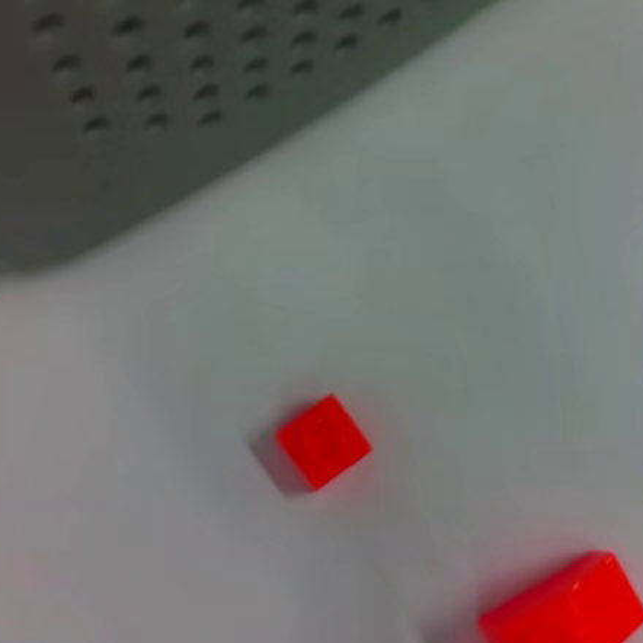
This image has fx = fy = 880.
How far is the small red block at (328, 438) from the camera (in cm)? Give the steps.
True size ~ 1.5 cm
Endpoints: (295, 462), (353, 421)
Size in pixels = sqrt((353 - 295)**2 + (462 - 421)**2) = 71 px
Distance = focal length * true size / size in pixels = 880 * 1.5 / 71 = 18.6 cm
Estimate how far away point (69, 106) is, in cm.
13.3
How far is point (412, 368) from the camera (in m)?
0.20
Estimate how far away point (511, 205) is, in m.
0.21
